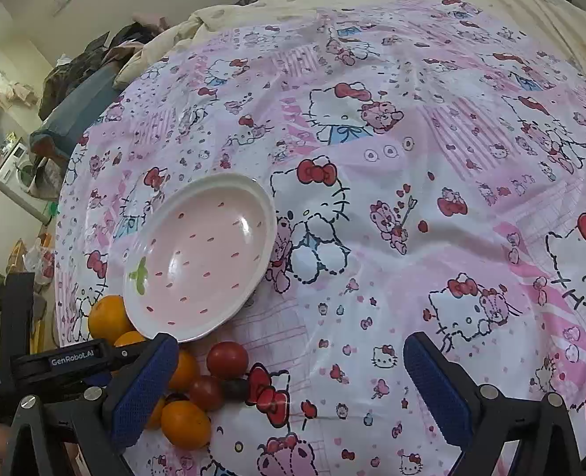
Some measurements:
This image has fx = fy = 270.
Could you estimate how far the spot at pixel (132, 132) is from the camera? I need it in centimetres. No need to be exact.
47
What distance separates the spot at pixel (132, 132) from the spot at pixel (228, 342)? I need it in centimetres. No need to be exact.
50
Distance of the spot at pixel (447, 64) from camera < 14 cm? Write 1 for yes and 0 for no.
0
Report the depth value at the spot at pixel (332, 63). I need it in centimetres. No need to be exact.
38
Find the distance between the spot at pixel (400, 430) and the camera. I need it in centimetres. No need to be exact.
13
